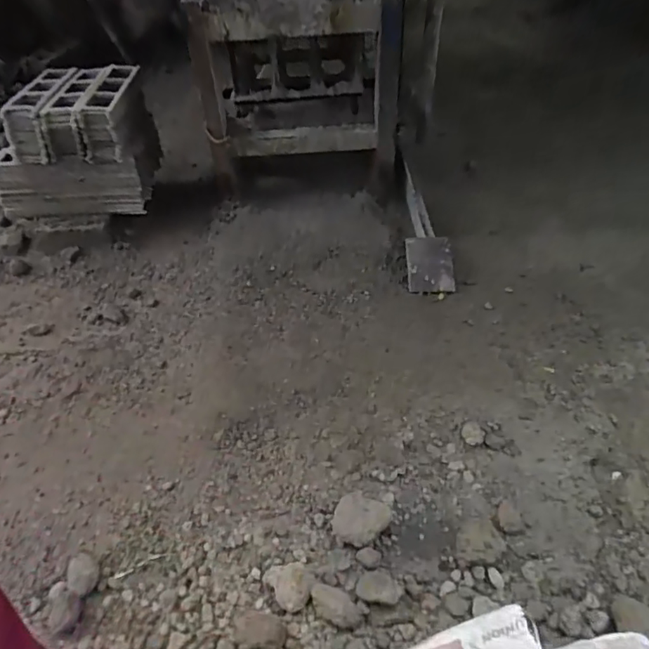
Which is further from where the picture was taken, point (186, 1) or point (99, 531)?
point (186, 1)

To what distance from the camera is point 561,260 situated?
1.464 metres

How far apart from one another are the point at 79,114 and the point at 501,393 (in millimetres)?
1261

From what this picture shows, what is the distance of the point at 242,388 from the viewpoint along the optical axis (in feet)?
3.758

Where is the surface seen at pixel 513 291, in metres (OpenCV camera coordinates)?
(0.486, -0.086, 1.346)

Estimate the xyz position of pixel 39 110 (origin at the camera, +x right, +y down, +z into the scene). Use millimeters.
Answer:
(-753, -565, 1382)

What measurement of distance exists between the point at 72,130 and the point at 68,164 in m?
0.109

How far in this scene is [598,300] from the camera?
1.293 m

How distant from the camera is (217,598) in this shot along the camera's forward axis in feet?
2.803

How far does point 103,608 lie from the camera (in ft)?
2.858

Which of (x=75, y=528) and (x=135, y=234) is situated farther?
(x=135, y=234)

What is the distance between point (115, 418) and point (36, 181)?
2.603 ft

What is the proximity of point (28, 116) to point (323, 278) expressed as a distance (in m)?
0.876

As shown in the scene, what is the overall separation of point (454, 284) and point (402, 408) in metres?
0.420

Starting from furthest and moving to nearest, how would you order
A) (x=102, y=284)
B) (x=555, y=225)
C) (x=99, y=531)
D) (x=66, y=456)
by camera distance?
1. (x=555, y=225)
2. (x=102, y=284)
3. (x=66, y=456)
4. (x=99, y=531)

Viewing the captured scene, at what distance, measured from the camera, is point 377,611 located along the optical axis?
80.6 cm

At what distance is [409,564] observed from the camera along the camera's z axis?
87.3cm

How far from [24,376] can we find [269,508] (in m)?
0.710

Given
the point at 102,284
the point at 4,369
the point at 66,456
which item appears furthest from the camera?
the point at 102,284

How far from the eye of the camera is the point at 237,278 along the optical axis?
1.376 metres

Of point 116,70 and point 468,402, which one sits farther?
point 116,70

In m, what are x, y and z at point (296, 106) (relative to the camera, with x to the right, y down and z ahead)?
(-0.096, -0.751, 1.800)

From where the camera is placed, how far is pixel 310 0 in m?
1.311
